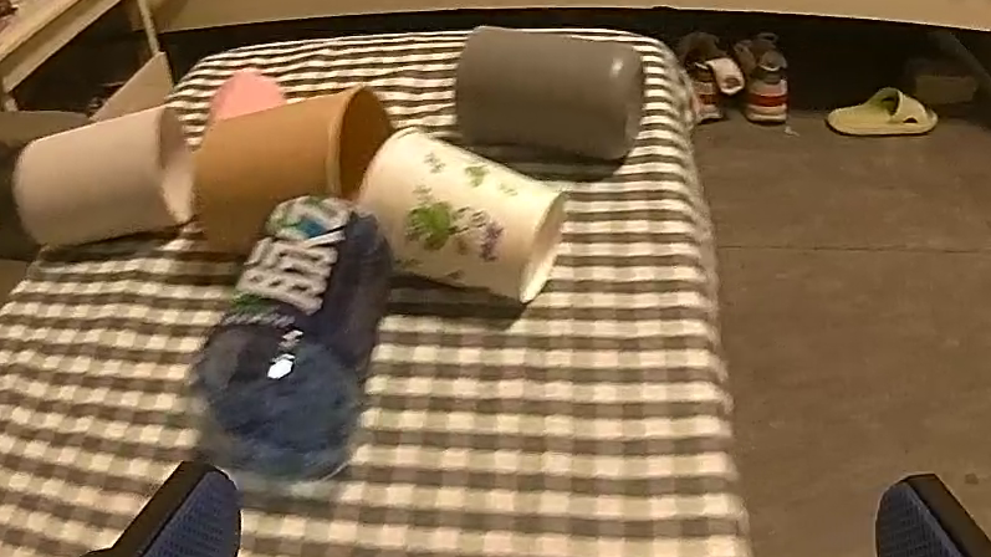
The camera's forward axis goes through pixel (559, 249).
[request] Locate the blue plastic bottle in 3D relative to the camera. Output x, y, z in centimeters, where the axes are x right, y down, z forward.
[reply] (-9.3, 3.3, 26.3)
